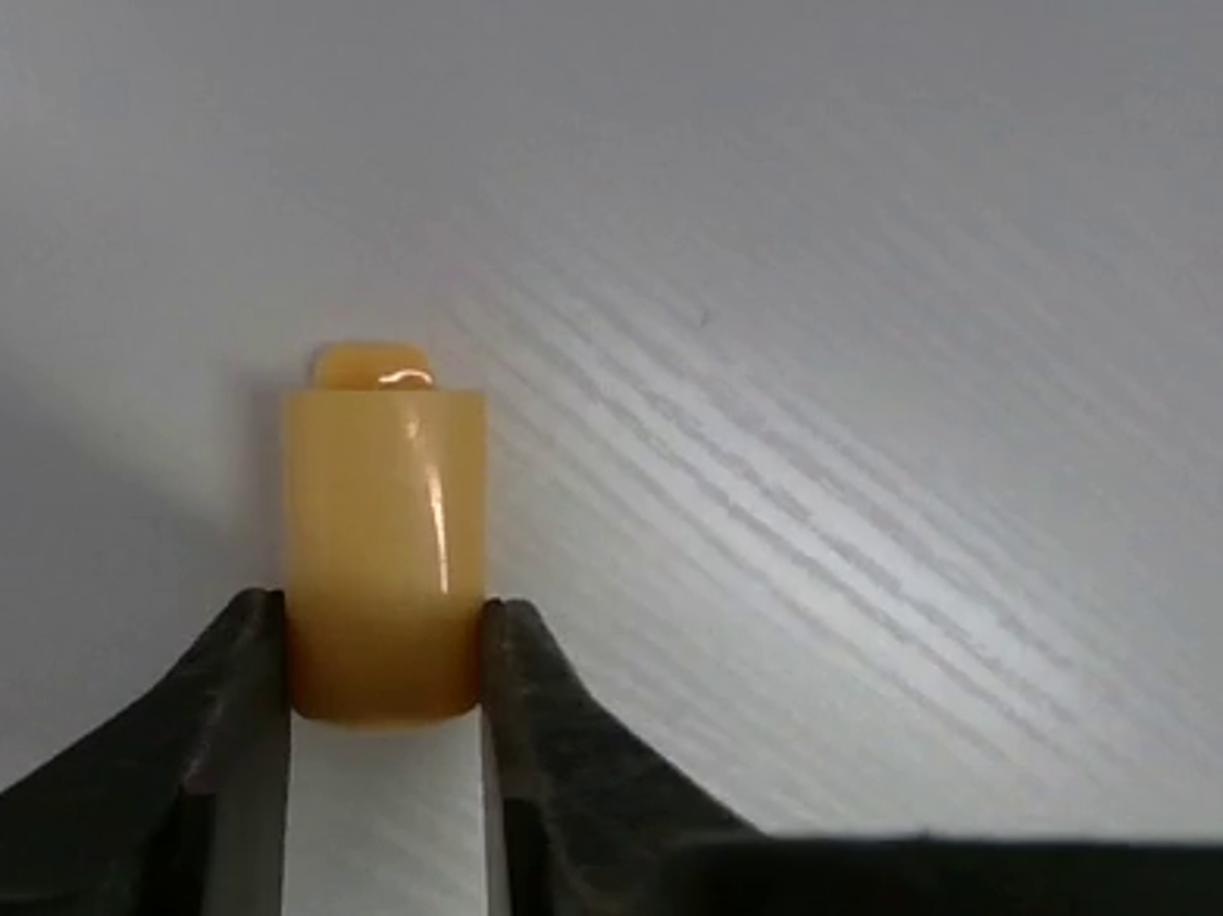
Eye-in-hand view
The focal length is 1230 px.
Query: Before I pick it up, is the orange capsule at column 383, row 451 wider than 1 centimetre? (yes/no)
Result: yes
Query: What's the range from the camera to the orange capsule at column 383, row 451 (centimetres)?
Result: 13.9 centimetres
